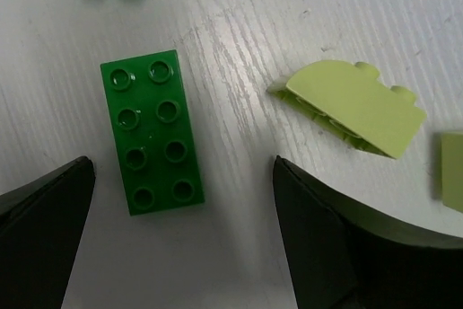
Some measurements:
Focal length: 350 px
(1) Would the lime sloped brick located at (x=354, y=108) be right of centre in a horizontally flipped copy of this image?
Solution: no
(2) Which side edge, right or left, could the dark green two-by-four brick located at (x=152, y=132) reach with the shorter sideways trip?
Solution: left
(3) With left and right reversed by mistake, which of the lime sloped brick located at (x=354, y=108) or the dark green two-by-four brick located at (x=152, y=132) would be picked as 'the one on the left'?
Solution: the lime sloped brick
